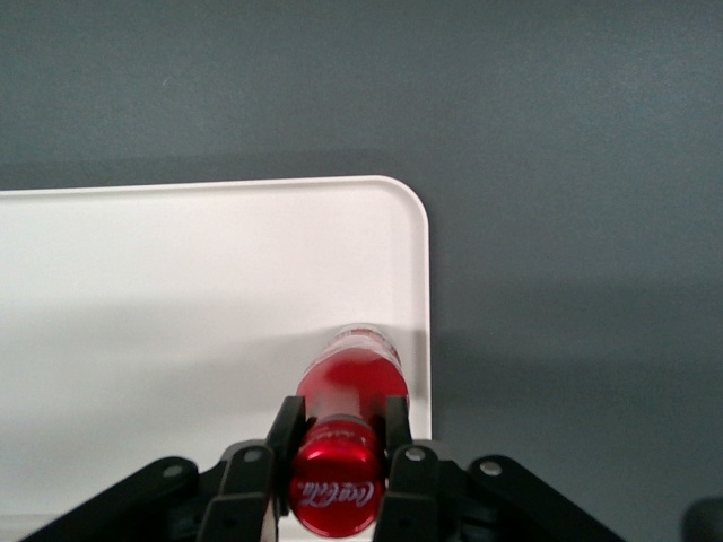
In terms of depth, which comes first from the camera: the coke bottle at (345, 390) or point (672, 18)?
The coke bottle at (345, 390)
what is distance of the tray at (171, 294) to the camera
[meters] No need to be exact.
0.31 m
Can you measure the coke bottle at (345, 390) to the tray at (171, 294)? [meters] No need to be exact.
0.20 m
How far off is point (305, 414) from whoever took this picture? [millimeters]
146 mm
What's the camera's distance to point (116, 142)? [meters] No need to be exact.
0.29 m
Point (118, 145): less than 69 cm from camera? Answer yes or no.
Yes
